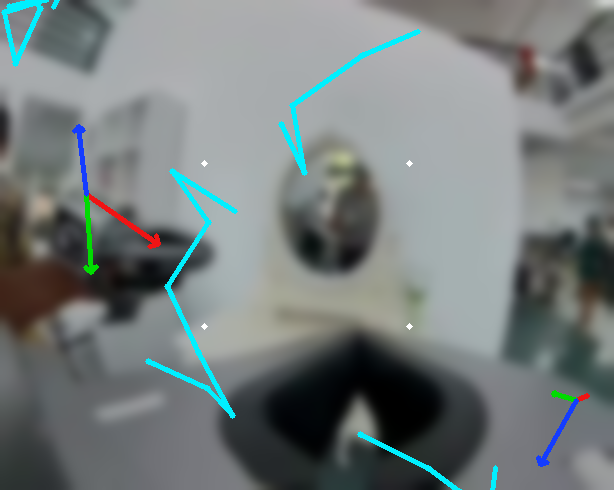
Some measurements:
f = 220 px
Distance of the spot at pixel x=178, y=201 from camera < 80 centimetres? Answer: No.
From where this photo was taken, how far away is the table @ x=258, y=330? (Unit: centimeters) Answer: 93.1 centimetres.
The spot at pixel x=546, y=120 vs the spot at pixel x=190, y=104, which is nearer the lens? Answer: The spot at pixel x=190, y=104.
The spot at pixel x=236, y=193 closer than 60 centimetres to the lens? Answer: No.
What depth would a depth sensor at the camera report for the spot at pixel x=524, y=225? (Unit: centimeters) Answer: 274.4 centimetres.
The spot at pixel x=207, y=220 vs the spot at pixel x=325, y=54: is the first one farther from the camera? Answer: Yes.
